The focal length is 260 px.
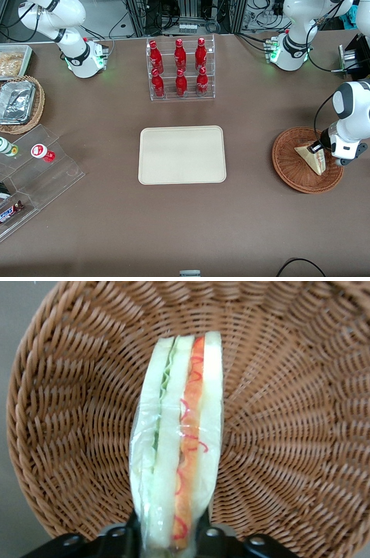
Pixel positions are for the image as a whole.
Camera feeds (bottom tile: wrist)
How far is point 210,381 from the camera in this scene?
0.163 meters

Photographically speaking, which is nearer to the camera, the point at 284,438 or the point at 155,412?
the point at 155,412

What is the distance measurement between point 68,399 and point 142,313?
0.089 meters

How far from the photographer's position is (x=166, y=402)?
0.156 meters

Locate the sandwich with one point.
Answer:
[178, 466]

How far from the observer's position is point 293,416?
22.0cm

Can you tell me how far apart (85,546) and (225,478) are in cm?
14.8

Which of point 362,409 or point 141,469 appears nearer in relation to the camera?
point 141,469

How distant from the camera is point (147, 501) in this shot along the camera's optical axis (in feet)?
0.442

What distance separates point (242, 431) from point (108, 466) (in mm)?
124

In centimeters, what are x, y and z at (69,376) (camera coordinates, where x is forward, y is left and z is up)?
(20.3, 8.8, 3.3)

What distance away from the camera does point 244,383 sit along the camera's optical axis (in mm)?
214

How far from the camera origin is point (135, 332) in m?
0.209

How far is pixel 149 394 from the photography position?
0.524ft

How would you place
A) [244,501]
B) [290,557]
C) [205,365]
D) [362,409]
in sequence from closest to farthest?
1. [290,557]
2. [205,365]
3. [362,409]
4. [244,501]

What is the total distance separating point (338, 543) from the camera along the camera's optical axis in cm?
20.5

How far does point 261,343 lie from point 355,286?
6.8 cm

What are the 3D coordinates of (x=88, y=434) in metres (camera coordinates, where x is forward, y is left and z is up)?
(0.231, 0.084, -0.013)
